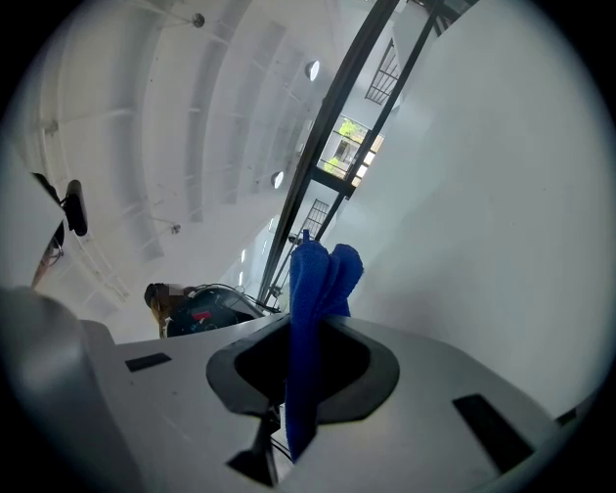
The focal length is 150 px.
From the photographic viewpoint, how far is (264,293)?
1319 mm

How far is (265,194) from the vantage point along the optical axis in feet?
18.174

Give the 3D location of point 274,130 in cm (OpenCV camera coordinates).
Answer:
(-115.2, -394.9, 420.8)

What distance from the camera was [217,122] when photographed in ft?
8.068

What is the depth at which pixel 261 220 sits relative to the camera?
5.130m

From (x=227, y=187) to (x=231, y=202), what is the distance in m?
0.598

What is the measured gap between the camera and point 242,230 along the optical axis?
4456 mm

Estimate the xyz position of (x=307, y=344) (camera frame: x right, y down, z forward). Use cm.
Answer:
(0.0, 6.3, 8.5)

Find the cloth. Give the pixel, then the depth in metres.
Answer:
(312, 309), 0.091 metres

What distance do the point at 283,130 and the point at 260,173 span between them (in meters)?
1.811

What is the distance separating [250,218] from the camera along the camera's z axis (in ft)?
15.848

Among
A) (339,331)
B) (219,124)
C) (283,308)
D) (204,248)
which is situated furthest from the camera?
(204,248)

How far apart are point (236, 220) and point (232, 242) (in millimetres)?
739

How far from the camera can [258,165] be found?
185.83 inches

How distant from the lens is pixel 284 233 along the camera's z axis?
2.828 ft

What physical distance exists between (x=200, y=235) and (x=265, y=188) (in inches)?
124.70

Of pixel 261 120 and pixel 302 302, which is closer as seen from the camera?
pixel 302 302
